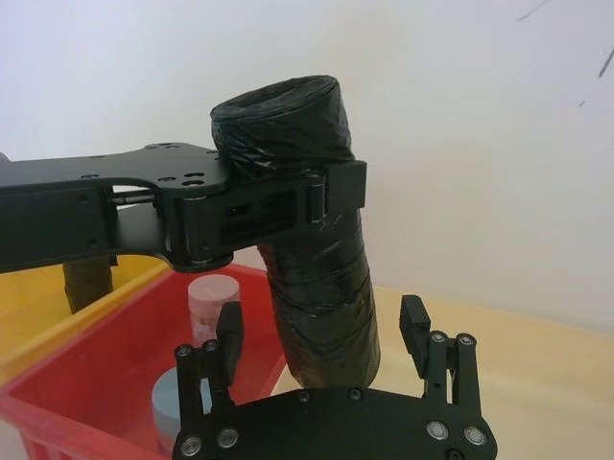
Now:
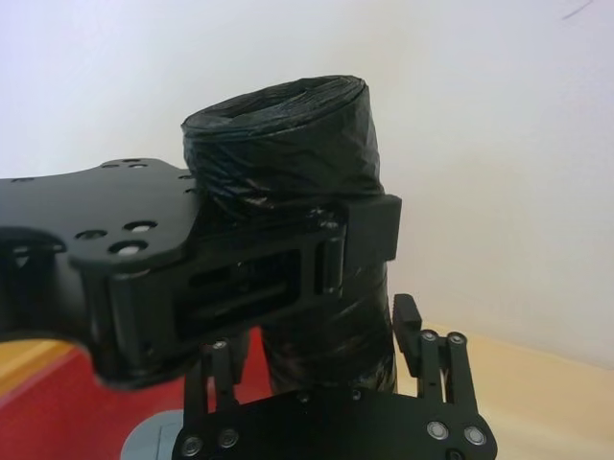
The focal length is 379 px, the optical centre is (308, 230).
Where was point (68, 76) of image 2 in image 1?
[72, 79]
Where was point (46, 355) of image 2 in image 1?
[74, 326]
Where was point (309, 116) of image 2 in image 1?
[299, 105]
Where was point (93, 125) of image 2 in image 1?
[97, 124]
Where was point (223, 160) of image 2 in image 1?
[243, 136]
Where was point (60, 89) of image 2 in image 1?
[65, 92]
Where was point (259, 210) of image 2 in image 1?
[266, 170]
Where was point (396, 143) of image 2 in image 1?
[379, 133]
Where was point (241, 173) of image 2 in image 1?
[255, 144]
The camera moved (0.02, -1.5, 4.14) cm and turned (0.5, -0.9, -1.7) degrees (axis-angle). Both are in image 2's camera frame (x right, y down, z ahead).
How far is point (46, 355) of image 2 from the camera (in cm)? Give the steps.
Match in image 1: (74, 326)
Lens distortion: small
With the camera's turn undone = (74, 326) rotated by (-0.5, 0.9, 1.7) degrees = (79, 322)
Disparity in x = 79 - 46 = 33 px
Pixels from centre = 79 - 308 = -229 px
Depth = (focal length * move right - pixels from centre * move ahead) / disparity = (379 * 0.02 - (-229) * 4.14) / 33 = (7.58 - (-948.06)) / 33 = 955.64 / 33 = 29.0 cm
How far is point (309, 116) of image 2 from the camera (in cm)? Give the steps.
Match in image 1: (299, 105)
Lens distortion: small
With the camera's turn undone = (299, 105) rotated by (-0.5, 0.9, 1.7) degrees = (309, 109)
Disparity in y = 109 - 116 = -7 px, too small to triangulate
Depth by eye: about 9.2 cm
